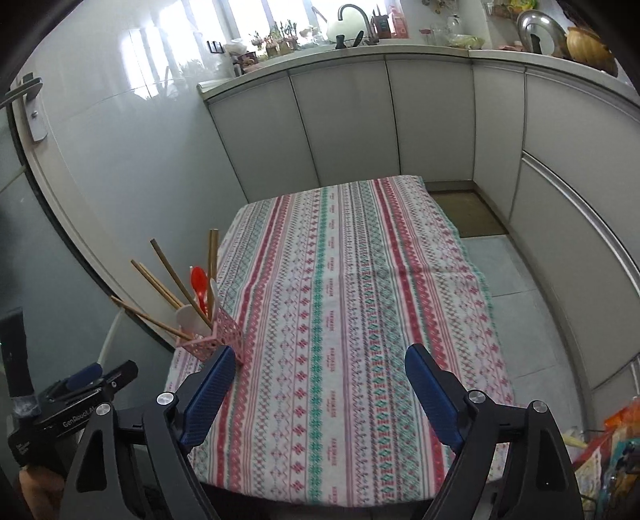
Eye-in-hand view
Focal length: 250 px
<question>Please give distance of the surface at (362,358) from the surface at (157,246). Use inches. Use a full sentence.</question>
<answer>A string stretched from the surface at (362,358) to the surface at (157,246) would measure 13.1 inches.</answer>
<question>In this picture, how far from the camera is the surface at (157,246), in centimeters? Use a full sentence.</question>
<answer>From where the picture was taken, the surface at (157,246) is about 26.2 centimeters away.</answer>
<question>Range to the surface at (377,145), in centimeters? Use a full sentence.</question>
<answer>Looking through the camera, the surface at (377,145) is about 99.0 centimeters away.</answer>
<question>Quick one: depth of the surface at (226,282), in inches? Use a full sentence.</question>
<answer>In camera coordinates, the surface at (226,282) has a depth of 21.9 inches.</answer>
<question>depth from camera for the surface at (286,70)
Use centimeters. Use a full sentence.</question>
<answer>Relative to the camera, the surface at (286,70) sits at a depth of 74.1 centimeters.</answer>
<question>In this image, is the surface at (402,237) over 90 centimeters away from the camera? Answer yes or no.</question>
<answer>no</answer>
